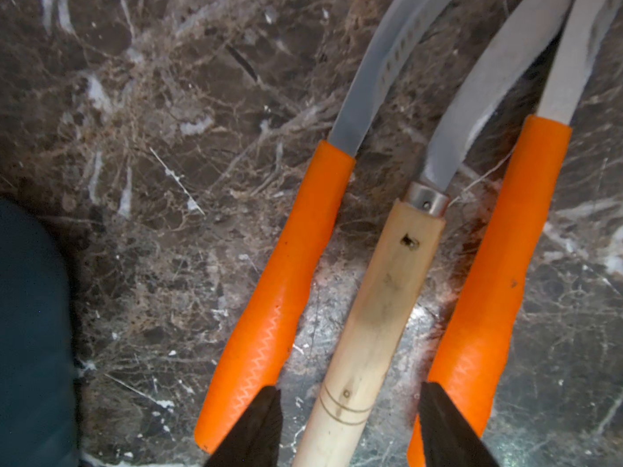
the wooden-handled sickle near column 386, row 297 forward separation from the jaw tips along the tool axis: 25 mm
the wooden-handled sickle near column 386, row 297 left/right of gripper: Right
the wooden-handled sickle near column 386, row 297 offset above or below gripper aim (wrist camera): Up: 18 mm
